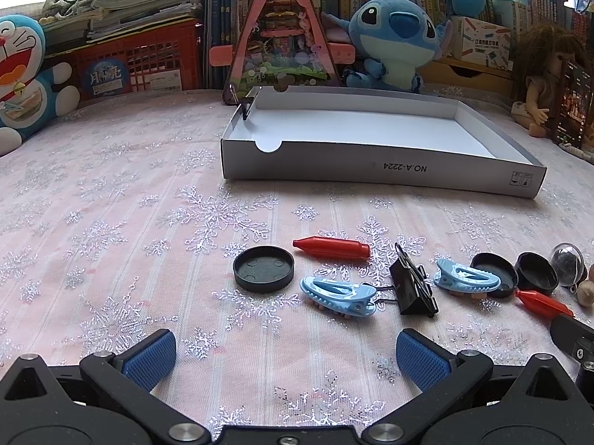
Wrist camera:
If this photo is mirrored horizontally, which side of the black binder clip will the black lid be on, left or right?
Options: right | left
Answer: right
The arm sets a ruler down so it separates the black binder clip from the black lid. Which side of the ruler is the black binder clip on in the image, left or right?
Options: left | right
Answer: right
